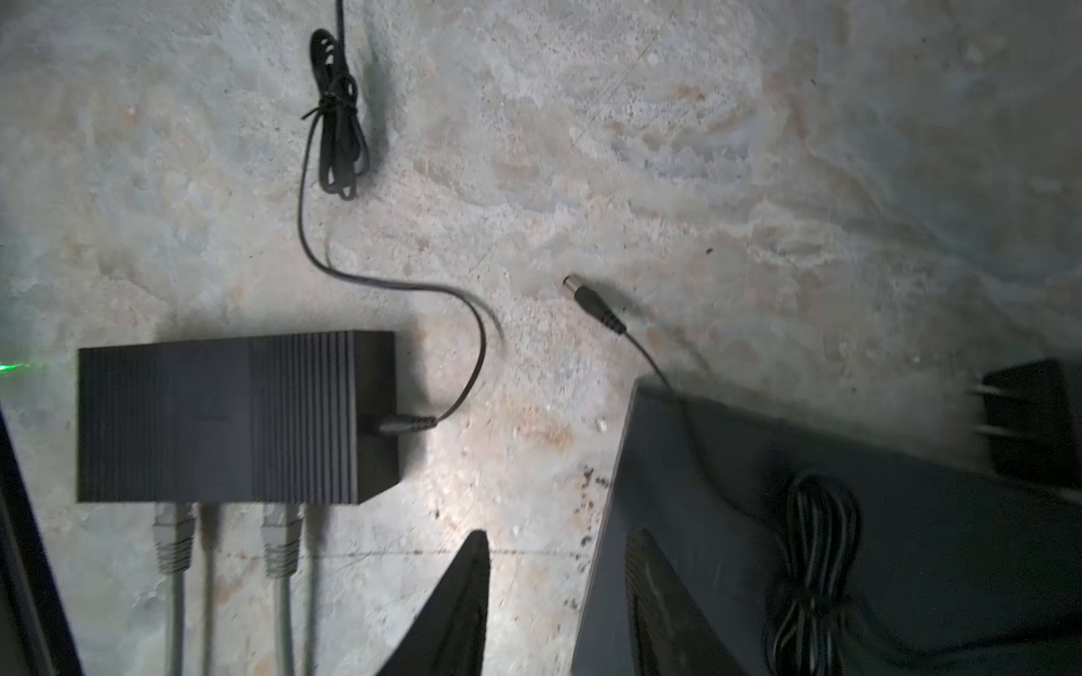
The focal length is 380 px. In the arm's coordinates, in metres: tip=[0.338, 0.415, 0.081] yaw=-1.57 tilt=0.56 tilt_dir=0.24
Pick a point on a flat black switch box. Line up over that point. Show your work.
Flat black switch box: at (878, 526)
Where the gripper would land: (576, 469)
Gap right in the image ≈ 0.101 m
Gap up in the image ≈ -0.007 m
Image right, in the arm's axes = (cos(yaw), sin(yaw)) = (cos(-1.57), sin(-1.57)) = (0.001, -1.000)
Image up, in the arm's axes = (-sin(yaw), cos(yaw)) = (1.000, 0.001)
Move = gap right × image right + gap up × image up = 0.101 × (0.001, -1.000) + (-0.007) × (1.000, 0.001) = (-0.007, -0.101) m
Goal = tip + move = (0.338, 0.415) + (-0.007, -0.101) = (0.331, 0.314) m
Length of the move = √((-0.007)² + (-0.101)²) = 0.101 m
Already lined up (within 0.02 m)? 0.101 ≥ 0.02, so no
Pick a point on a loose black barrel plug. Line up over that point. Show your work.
Loose black barrel plug: at (591, 304)
Where the gripper would land: (576, 469)
Gap right in the image ≈ 0.007 m
Gap up in the image ≈ 0.066 m
Image right, in the arm's axes = (cos(yaw), sin(yaw)) = (cos(-1.57), sin(-1.57)) = (0.001, -1.000)
Image up, in the arm's axes = (-sin(yaw), cos(yaw)) = (1.000, 0.001)
Move = gap right × image right + gap up × image up = 0.007 × (0.001, -1.000) + 0.066 × (1.000, 0.001) = (0.066, -0.007) m
Goal = tip + move = (0.338, 0.415) + (0.066, -0.007) = (0.404, 0.408) m
Length of the move = √(0.066² + (-0.007)²) = 0.066 m
Already lined up (within 0.02 m)? 0.066 ≥ 0.02, so no
